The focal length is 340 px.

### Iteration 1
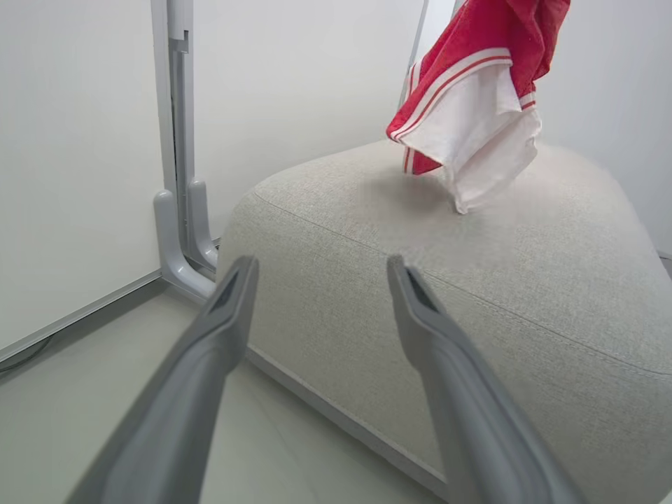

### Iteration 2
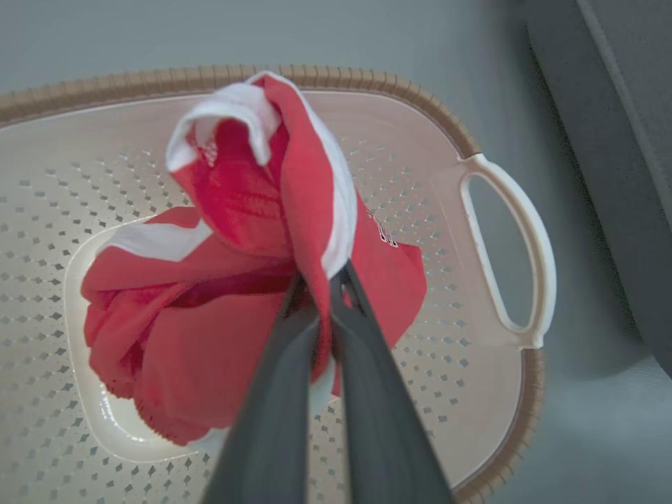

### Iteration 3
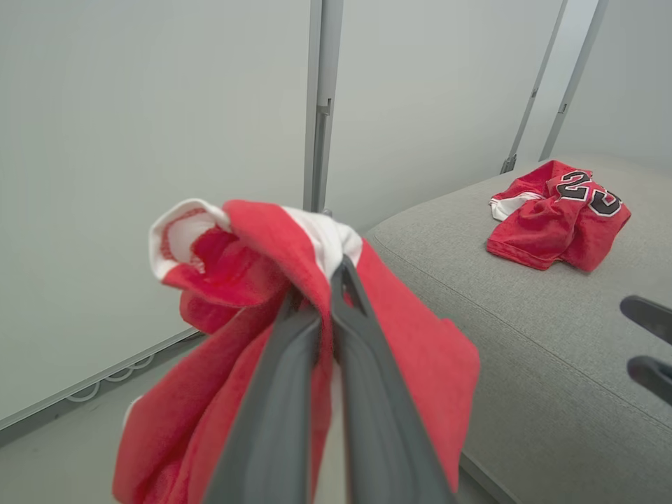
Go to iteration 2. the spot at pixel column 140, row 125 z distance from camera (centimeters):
17
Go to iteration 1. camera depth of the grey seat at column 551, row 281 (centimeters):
33

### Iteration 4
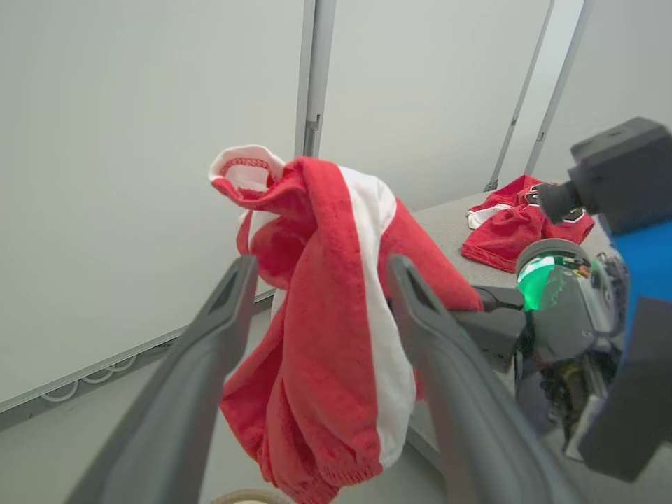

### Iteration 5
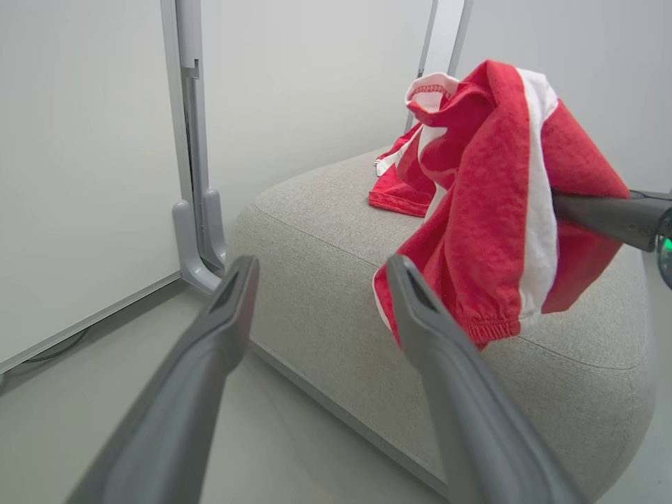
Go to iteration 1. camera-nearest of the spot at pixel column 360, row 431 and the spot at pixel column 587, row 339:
spot at pixel column 587, row 339

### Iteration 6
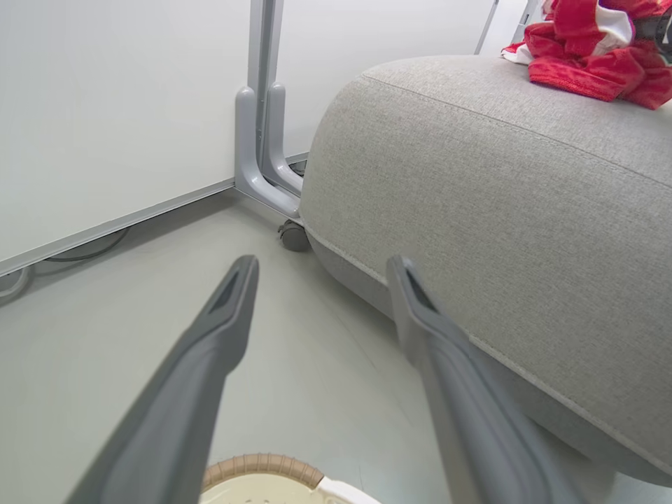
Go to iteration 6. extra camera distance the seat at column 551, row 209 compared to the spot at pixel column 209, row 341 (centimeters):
21
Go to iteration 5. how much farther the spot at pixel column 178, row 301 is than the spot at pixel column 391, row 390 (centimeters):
39
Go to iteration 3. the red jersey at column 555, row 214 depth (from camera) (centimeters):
45
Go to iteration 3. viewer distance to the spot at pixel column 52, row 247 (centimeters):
47
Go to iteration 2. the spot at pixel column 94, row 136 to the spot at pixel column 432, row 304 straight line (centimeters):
22
